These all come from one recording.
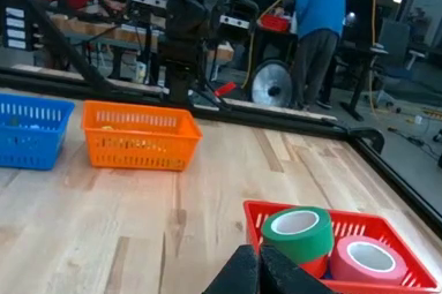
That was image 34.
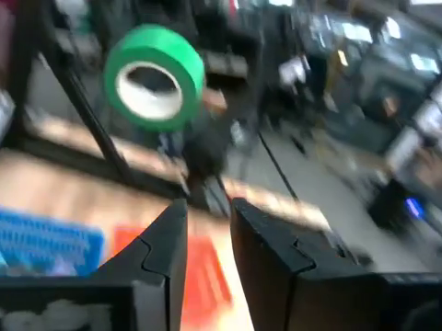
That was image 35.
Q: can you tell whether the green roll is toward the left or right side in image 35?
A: Left
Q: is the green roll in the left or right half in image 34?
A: Right
